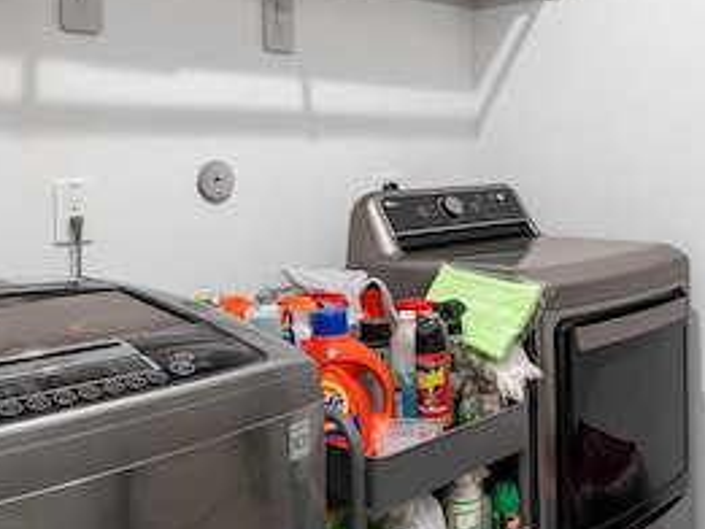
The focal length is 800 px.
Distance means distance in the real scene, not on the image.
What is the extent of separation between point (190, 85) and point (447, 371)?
0.87m

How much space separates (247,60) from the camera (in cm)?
188

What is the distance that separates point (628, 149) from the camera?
81.5 inches

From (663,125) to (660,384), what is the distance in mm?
669

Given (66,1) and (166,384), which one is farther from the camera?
(66,1)

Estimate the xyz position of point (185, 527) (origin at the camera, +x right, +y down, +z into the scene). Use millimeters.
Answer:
(-171, 273, 924)

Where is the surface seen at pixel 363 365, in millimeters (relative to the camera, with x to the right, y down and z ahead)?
(24, 157, 1324)

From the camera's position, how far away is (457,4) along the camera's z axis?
2.34 meters

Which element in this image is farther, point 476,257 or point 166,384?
point 476,257

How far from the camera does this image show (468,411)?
55.6 inches

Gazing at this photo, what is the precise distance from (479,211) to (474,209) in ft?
0.06

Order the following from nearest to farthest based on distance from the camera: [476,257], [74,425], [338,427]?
[74,425] → [338,427] → [476,257]

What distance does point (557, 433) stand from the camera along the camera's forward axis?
1554 millimetres

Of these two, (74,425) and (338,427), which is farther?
(338,427)

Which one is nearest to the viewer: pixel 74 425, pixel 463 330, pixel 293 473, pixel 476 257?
pixel 74 425

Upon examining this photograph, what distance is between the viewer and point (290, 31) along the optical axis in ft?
6.29

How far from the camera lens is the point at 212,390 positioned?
93 cm

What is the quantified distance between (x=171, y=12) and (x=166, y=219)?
447 millimetres

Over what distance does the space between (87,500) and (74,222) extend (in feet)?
2.92

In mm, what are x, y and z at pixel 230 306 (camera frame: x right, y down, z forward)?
(-209, 68, 1499)

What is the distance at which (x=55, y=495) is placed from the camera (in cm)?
83

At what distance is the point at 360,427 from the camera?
1298 millimetres

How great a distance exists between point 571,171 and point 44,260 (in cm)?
135
